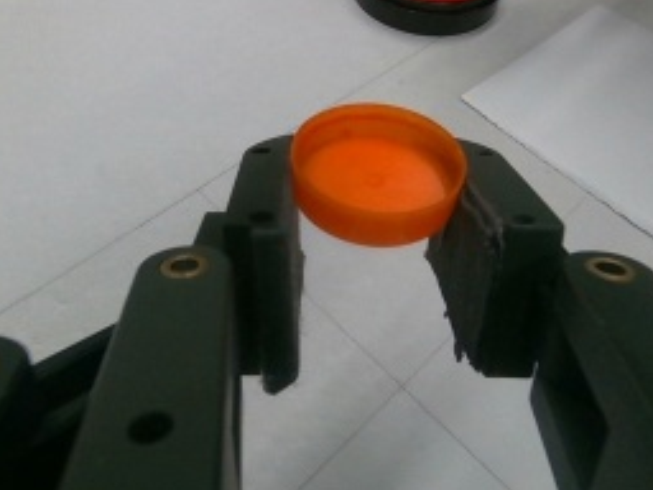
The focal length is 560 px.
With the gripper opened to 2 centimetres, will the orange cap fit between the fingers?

no

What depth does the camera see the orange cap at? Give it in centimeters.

10.6

